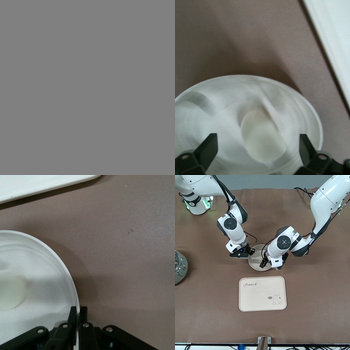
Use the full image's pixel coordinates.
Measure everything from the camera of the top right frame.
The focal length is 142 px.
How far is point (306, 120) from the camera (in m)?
0.185
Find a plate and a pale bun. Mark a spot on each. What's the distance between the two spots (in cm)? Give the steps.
Plate: at (193, 109), depth ~ 17.0 cm
Pale bun: at (260, 135), depth ~ 17.2 cm
Gap in the image plane ~ 8.7 cm
Depth gap = 17.2 - 17.0 = 0.2 cm
Distance = sqrt(gap in the image plane**2 + depth gap**2) = sqrt(8.7**2 + 0.2**2) = 8.7 cm
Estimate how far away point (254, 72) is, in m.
0.163
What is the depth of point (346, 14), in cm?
13.5
